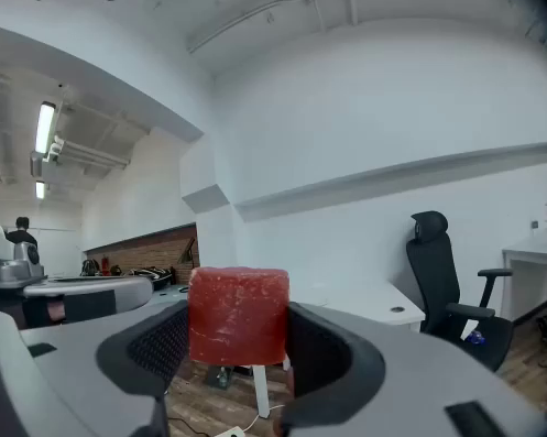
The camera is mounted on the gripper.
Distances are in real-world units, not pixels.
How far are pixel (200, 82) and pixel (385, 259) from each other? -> 88.6 inches.
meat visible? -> Yes.
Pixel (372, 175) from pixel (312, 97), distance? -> 29.3 inches.
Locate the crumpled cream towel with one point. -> I don't see a crumpled cream towel.
